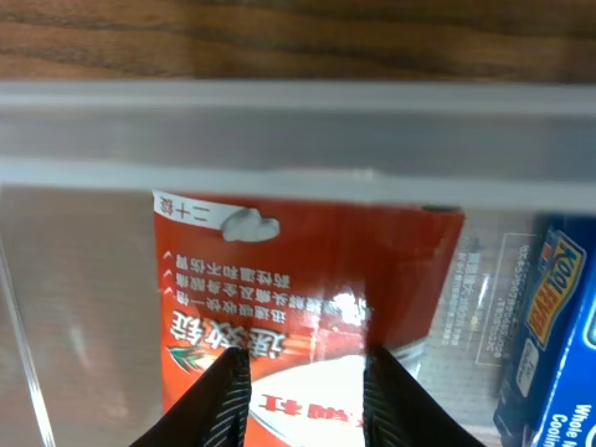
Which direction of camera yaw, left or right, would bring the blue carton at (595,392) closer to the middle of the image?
Right
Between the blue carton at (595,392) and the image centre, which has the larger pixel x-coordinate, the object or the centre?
The object
